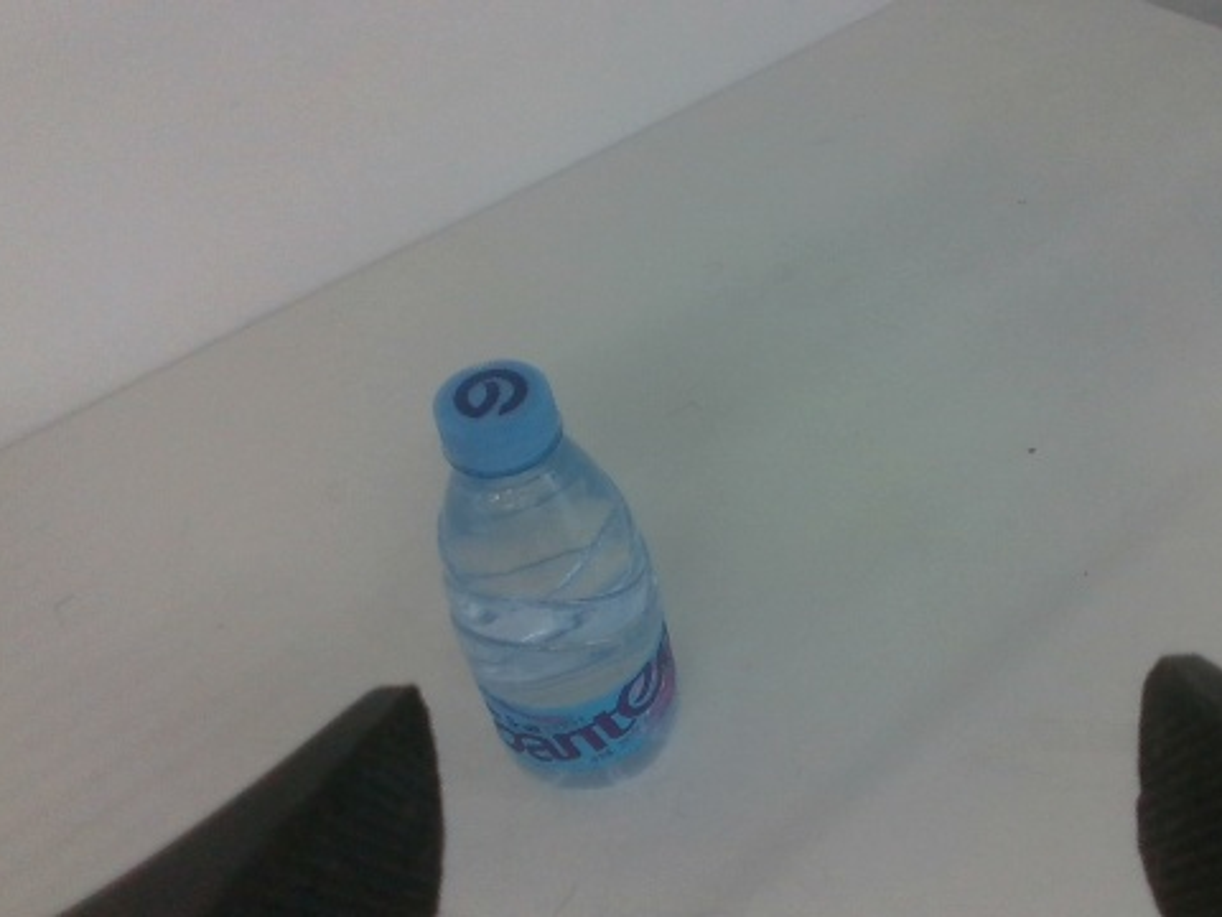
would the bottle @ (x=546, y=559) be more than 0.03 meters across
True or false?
true

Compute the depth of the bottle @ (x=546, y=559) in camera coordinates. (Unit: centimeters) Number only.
30.7

